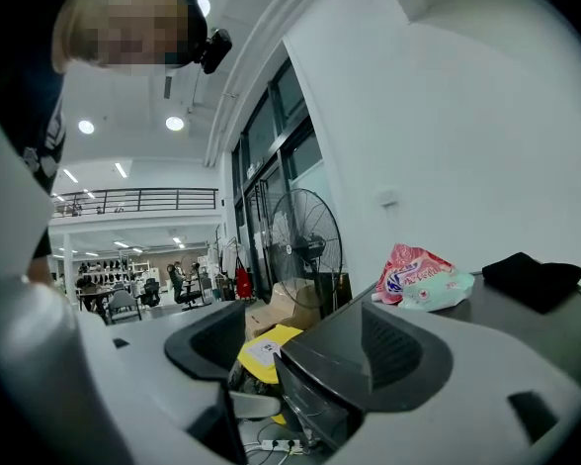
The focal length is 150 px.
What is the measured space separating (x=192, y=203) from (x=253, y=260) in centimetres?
323.3

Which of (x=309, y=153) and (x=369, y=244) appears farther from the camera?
(x=309, y=153)

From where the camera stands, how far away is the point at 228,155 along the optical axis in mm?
4413

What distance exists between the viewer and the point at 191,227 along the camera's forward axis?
4.898 meters

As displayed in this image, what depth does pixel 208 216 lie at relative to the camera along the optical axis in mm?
4770

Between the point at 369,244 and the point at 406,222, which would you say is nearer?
the point at 406,222

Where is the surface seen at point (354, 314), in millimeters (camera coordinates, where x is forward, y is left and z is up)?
(351, -169, -221)

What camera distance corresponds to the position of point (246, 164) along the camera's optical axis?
3638 millimetres

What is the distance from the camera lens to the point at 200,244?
217.09 inches

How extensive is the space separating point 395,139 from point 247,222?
3149 millimetres

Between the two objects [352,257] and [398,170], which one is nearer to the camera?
[398,170]

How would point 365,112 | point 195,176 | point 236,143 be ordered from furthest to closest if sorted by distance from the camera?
point 195,176 → point 236,143 → point 365,112

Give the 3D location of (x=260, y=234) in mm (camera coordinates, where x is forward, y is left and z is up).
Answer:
(2796, 572, -47)

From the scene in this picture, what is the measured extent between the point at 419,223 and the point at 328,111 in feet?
3.540

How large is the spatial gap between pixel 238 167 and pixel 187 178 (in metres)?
2.109

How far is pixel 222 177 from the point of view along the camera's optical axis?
14.043ft

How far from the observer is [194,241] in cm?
543.8

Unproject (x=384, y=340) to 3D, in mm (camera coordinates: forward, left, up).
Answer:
(60, -49, -58)

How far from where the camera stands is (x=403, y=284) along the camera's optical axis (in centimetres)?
27.5

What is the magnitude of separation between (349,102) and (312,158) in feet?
3.112

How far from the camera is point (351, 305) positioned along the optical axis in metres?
0.409

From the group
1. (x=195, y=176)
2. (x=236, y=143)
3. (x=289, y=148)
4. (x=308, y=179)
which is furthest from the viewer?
(x=195, y=176)

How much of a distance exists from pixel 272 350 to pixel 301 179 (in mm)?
1780
